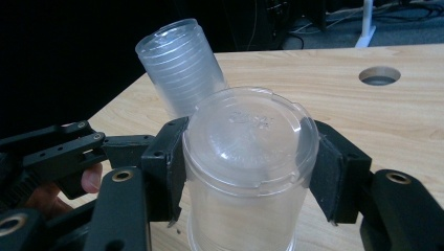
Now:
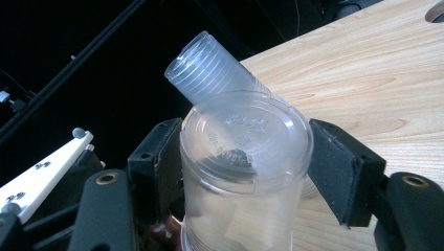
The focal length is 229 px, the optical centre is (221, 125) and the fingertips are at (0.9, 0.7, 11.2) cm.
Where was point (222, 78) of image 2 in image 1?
[201, 76]
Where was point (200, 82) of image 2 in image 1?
[177, 72]
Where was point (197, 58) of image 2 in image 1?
[182, 46]
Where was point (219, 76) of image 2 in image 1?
[198, 73]
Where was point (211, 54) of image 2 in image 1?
[196, 48]
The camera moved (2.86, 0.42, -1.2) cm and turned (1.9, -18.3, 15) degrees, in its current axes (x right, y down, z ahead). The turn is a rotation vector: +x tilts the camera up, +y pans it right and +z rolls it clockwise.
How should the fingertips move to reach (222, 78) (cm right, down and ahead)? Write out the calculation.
Same point in image 1: (201, 76)
Lens distortion: small
With the camera's turn undone = (201, 76) rotated by (-1.9, 18.3, -15) degrees = (263, 80)
Disparity in x = 263 - 222 = 41 px
Pixels from centre = 263 - 221 = 42 px
Depth = (focal length × move right - pixels from centre × move ahead) / disparity = (229 × 2.86 - 42 × (-1.2)) / 41 = (654.94 - (-50.4)) / 41 = 705.34 / 41 = 17.2 cm
Right of the camera = (x - centre x) × depth / focal length = (222 - 221) × 17.2 / 229 = 0.1 cm
Down from the camera = (y - centre y) × depth / focal length = (78 - 125) × 17.2 / 229 = -3.5 cm
Offset = (right, down, depth) - fingertips = (0.1, -3.5, 17.2) - (0.9, 0.7, 11.2) = (-0.8, -4.2, 6.0) cm
Is that point where the fingertips would close? no
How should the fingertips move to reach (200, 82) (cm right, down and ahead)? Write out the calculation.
Same point in image 1: (177, 72)
Lens distortion: small
With the camera's turn undone = (177, 72) rotated by (-1.9, 18.3, -15) degrees = (239, 84)
Disparity in x = 239 - 200 = 39 px
Pixels from centre = 239 - 221 = 18 px
Depth = (focal length × move right - pixels from centre × move ahead) / disparity = (229 × 2.86 - 18 × (-1.2)) / 39 = (654.94 - (-21.6)) / 39 = 676.54 / 39 = 17.3 cm
Right of the camera = (x - centre x) × depth / focal length = (200 - 221) × 17.3 / 229 = -1.6 cm
Down from the camera = (y - centre y) × depth / focal length = (82 - 125) × 17.3 / 229 = -3.2 cm
Offset = (right, down, depth) - fingertips = (-1.6, -3.2, 17.3) - (0.9, 0.7, 11.2) = (-2.5, -3.9, 6.1) cm
Is that point where the fingertips would close? no
